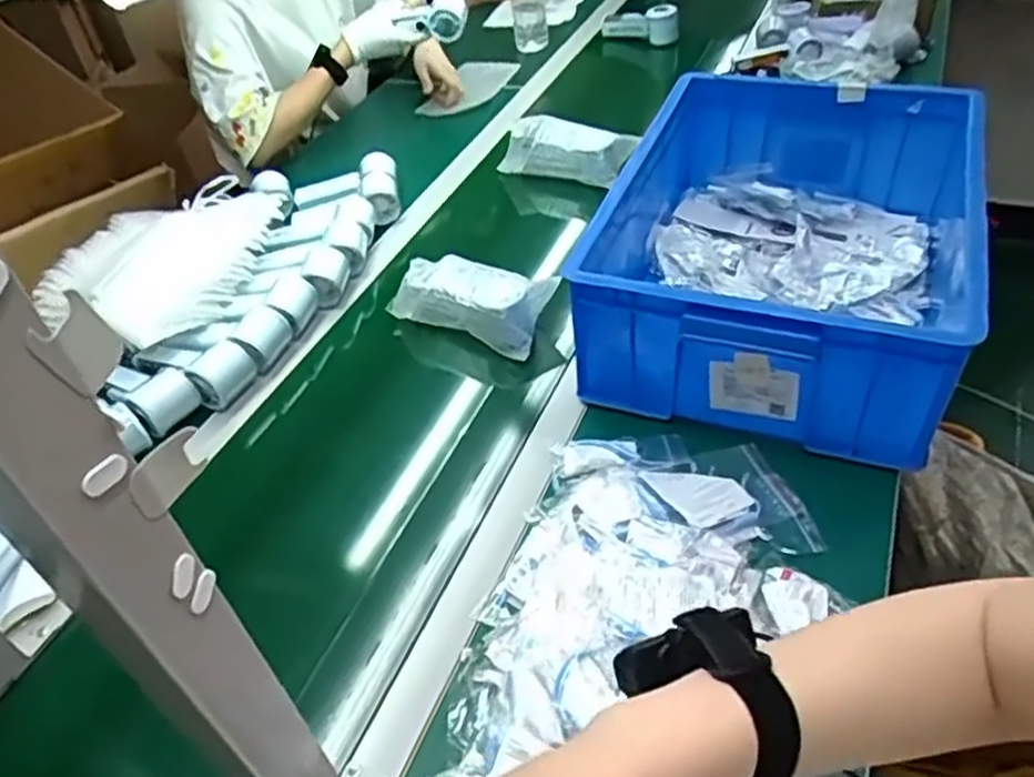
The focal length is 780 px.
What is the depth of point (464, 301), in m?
0.881
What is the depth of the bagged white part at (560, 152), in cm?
116.2
